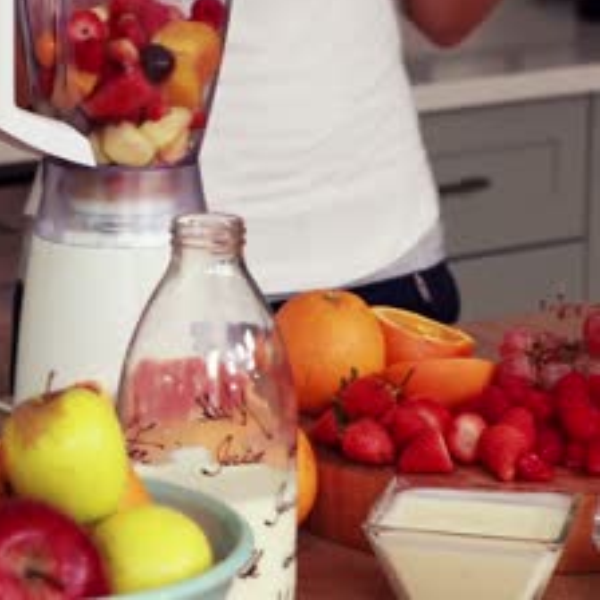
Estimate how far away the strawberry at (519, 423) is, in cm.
166.6
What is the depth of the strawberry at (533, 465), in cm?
164.4
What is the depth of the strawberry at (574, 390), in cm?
169.0
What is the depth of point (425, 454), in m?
1.651
